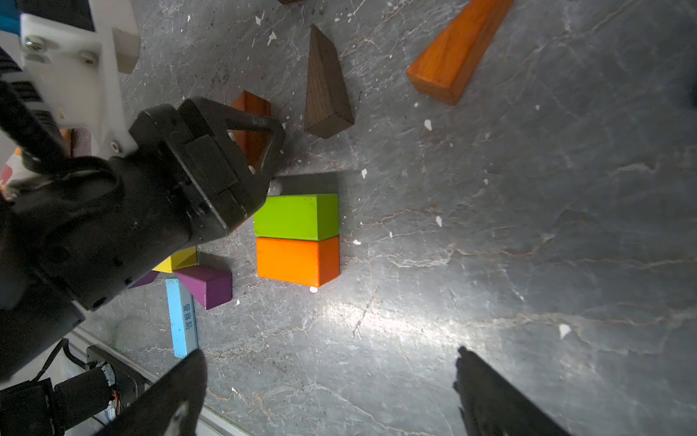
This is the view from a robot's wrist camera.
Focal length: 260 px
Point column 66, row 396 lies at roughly 35 cm from the camera.
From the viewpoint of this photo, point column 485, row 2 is 12 cm away.
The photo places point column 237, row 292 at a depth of 26 cm.
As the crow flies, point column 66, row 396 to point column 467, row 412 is 54 cm.
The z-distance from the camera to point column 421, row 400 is 18 cm.
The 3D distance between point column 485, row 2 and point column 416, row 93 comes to 5 cm.
